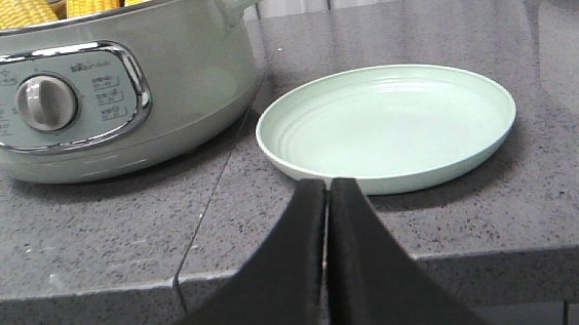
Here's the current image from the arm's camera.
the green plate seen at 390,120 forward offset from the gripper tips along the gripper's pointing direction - 11.3 inches
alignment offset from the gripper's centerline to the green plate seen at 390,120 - right 2.2 inches, then down 4.2 inches
